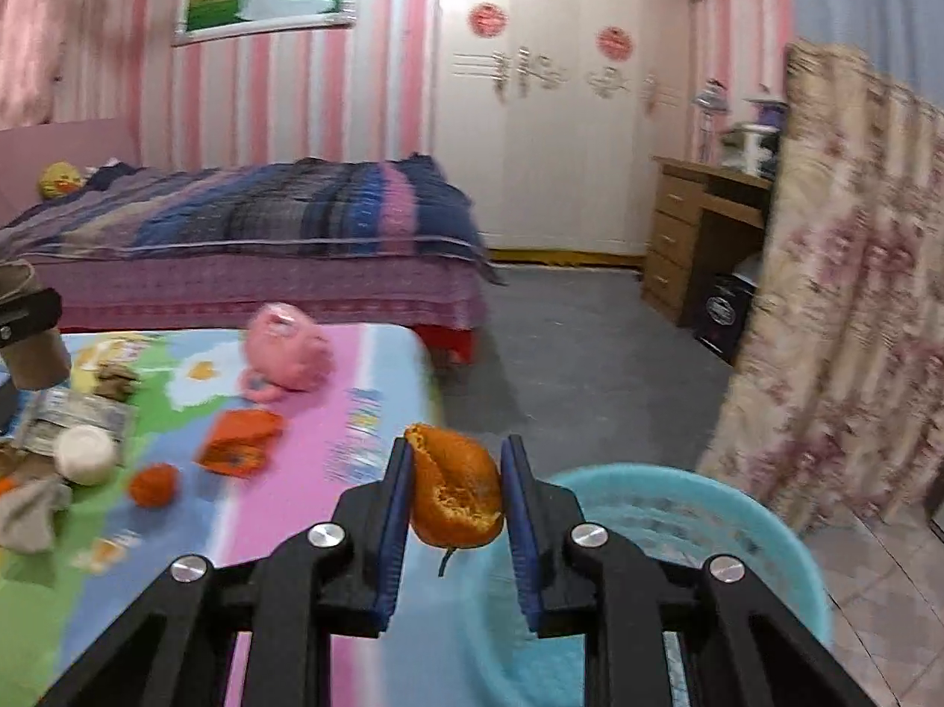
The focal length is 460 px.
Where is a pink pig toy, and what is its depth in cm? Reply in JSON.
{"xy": [286, 355], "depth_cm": 42.1}
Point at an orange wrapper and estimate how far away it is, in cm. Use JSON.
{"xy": [241, 437], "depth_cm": 33.7}
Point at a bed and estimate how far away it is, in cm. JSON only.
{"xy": [235, 250], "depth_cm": 111.7}
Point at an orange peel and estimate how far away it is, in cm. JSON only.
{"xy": [457, 497], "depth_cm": 11.3}
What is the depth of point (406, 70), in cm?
270.3
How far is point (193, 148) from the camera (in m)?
2.71
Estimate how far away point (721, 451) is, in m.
0.70
